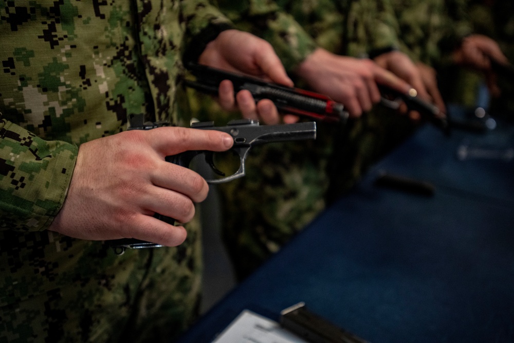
Question: What's the biggest dimension of the black pistol at <240, 147>? (Unit: centimeters) No need to be exact.
Answer: About 22 centimeters

Question: From this vantage point, how far off is the black pistol at <240, 147>? (Unit: centimeters) No need to be exact.
Answer: About 48 centimeters

